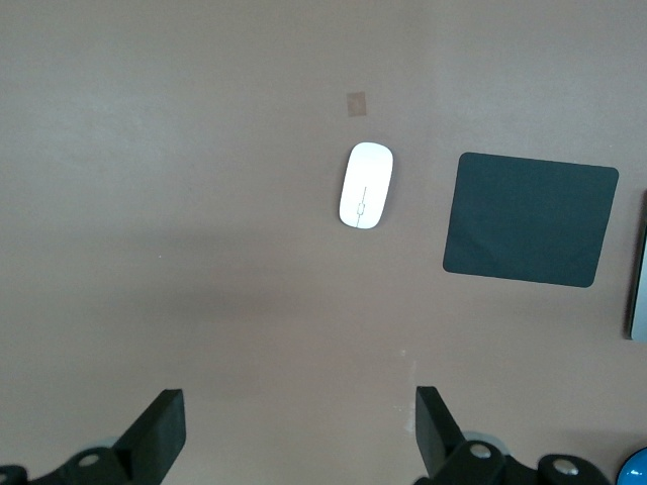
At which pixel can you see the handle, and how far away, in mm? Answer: Not visible.
